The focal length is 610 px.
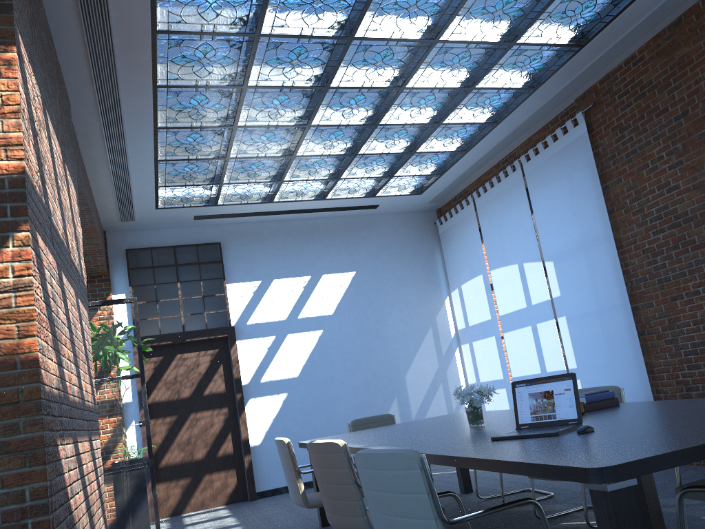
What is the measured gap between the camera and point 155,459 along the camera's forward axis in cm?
824

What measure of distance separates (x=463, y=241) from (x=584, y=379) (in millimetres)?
3100

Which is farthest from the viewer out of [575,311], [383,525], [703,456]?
[575,311]

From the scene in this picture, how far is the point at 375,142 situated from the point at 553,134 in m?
2.08

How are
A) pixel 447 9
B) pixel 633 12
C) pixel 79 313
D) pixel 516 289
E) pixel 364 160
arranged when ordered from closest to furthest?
pixel 79 313 < pixel 447 9 < pixel 633 12 < pixel 364 160 < pixel 516 289

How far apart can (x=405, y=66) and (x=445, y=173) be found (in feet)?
10.3

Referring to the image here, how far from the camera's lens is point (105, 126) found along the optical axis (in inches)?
227

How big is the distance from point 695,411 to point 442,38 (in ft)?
12.0

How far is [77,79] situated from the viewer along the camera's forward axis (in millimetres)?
4918

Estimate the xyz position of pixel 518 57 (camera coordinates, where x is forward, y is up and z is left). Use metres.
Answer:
(5.75, 2.18, -1.56)

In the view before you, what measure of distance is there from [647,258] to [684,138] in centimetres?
120

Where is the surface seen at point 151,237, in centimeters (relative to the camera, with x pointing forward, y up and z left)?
(881, 74, 291)

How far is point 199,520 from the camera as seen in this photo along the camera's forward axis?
7.46 metres

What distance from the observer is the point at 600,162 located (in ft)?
21.5

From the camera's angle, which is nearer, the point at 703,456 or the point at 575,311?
the point at 703,456

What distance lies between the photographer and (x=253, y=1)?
4.36 m

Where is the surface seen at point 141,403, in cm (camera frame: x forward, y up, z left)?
(585, -110, 202)

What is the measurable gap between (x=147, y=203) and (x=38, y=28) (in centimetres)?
428

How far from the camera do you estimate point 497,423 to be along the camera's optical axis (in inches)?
167

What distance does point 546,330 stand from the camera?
25.1 feet

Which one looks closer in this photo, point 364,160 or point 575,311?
point 575,311

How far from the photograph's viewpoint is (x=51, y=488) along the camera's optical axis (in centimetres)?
253
